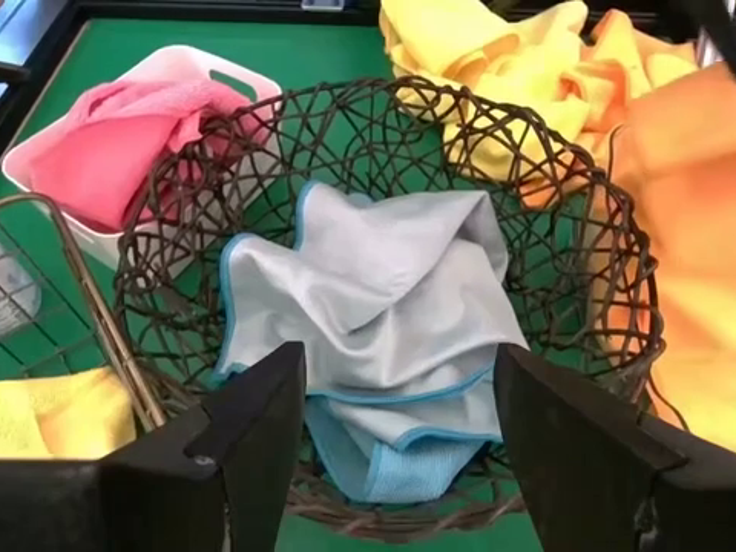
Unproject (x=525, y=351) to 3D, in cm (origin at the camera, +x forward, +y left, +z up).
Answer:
(9.9, -3.1, -1.5)

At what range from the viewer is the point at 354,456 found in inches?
11.55

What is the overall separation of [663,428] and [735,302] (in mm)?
269

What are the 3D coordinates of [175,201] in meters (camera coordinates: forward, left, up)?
(0.327, 0.130, 0.050)

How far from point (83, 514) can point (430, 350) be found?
0.267 metres

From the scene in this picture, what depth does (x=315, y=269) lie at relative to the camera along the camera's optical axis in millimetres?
295

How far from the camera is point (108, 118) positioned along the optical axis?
1.022ft

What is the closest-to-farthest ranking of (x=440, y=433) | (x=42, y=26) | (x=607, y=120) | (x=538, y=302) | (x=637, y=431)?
(x=637, y=431) → (x=440, y=433) → (x=538, y=302) → (x=607, y=120) → (x=42, y=26)

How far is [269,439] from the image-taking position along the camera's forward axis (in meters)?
0.076

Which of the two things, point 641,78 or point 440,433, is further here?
point 641,78

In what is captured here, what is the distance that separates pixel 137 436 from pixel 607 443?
32.4cm

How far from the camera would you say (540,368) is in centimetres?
9.0

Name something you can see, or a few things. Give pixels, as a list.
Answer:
- black wire bowl [611,230]

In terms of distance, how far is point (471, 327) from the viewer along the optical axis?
0.303 m

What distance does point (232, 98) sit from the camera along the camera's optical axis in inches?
13.60

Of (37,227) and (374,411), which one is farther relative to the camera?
(37,227)

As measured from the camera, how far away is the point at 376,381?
28.2 centimetres

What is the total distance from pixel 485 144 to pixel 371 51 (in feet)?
0.874
